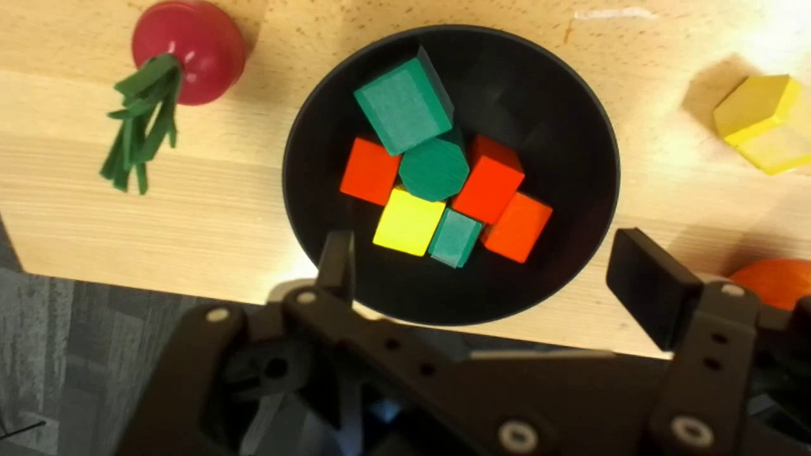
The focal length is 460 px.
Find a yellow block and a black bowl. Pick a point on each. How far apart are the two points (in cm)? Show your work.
Yellow block: pixel (412, 214), depth ≈ 27.6 cm
Black bowl: pixel (524, 102), depth ≈ 27.1 cm
Difference in the image plane ≈ 9.2 cm
Depth difference = 27.6 - 27.1 = 0.5 cm
Straight-line distance = sqrt(difference in the image plane^2 + depth difference^2) = sqrt(9.2^2 + 0.5^2) = 9.2 cm
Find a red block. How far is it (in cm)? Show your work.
Position in the image: (497, 171)
Opposite edges: (473, 217), (504, 145)
Size in the image = sqrt((504 - 473)^2 + (217 - 145)^2) = 78 px
True size ≈ 4.7 cm
Distance from the camera = focal length * true size / size in the image = 460 * 4.7 / 78 = 27.7 cm
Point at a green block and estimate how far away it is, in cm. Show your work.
Position in the image: (403, 100)
Opposite edges: (388, 72), (428, 138)
Size in the image = sqrt((428 - 388)^2 + (138 - 72)^2) = 77 px
True size ≈ 3.8 cm
Distance from the camera = focal length * true size / size in the image = 460 * 3.8 / 77 = 22.7 cm
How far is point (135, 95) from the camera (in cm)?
17.4
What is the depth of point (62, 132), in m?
0.307
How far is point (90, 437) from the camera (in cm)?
209.0
